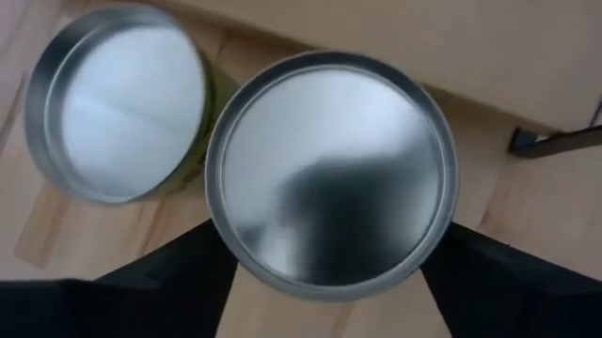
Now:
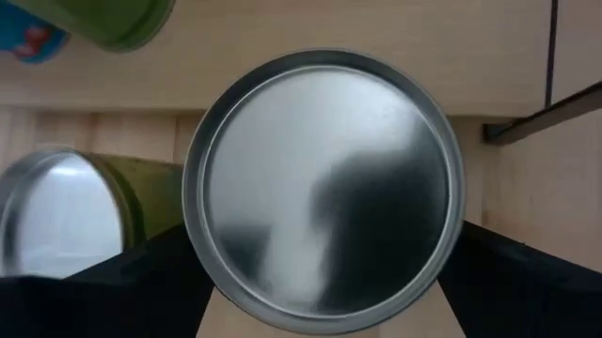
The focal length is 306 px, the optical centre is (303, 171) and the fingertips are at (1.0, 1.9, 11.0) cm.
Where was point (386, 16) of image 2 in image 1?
out of view
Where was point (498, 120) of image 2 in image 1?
[535, 128]
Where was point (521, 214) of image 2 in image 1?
[520, 222]
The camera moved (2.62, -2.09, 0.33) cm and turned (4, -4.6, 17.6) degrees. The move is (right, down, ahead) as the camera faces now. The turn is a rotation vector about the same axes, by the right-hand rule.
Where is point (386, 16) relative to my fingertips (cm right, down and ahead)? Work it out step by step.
Same point in image 1: out of view, so can't triangulate
Estimated depth ≈ 13.4 cm
Right of the camera = (x - centre x) · depth / focal length = (386 - 303) · 13.4 / 306 = 3.6 cm
Down from the camera = (y - centre y) · depth / focal length = (16 - 171) · 13.4 / 306 = -6.8 cm
From the fingertips = (right, down, depth) - fingertips = (3.6, -6.8, 13.4) - (1.0, 1.9, 11.0) = (2.6, -8.7, 2.4) cm
Is that point where the fingertips would close? no
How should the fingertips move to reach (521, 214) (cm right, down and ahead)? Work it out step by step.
Same point in image 1: (520, 222)
Lens distortion: small
With the camera's turn undone = (520, 222) rotated by (-4, 4.6, -17.6) degrees = (570, 171)
Disparity in x = 570 - 521 = 49 px
Pixels from centre = 570 - 303 = 267 px
Depth = (focal length · move right - pixels from centre · move ahead) / disparity = (306 · 2.62 - 267 · 0.33) / 49 = (801.72 - 88.11) / 49 = 713.61 / 49 = 14.6 cm
Right of the camera ≈ 10.6 cm
Down from the camera ≈ 2.1 cm
From the fingertips = (right, down, depth) - fingertips = (10.6, 2.1, 14.6) - (1.0, 1.9, 11.0) = (9.6, 0.2, 3.6) cm
Is that point where the fingertips would close? no
